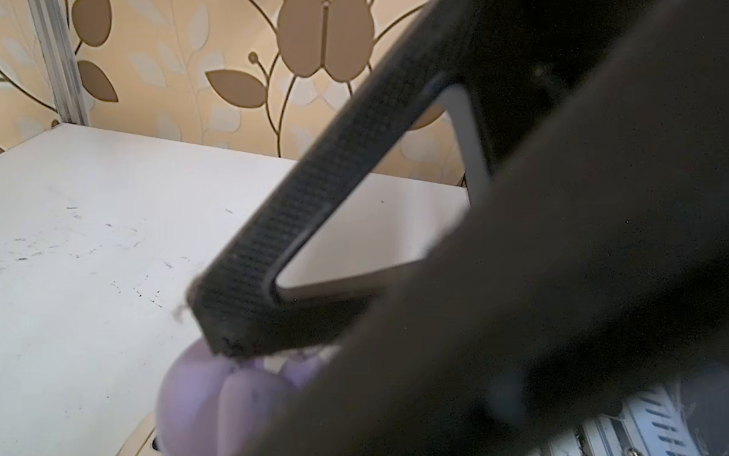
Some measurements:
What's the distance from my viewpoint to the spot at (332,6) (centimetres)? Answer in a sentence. The camera is separated from the spot at (332,6) by 58.4 centimetres.
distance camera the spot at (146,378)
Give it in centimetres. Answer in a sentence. From the viewpoint of this photo, the spot at (146,378) is 29.3 centimetres away.
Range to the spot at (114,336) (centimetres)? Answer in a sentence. The camera sees the spot at (114,336) at a depth of 31.8 centimetres.
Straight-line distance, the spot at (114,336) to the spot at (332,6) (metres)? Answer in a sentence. In the real scene, the spot at (114,336) and the spot at (332,6) are separated by 0.497 metres, point to point.
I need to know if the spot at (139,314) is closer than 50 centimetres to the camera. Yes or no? yes
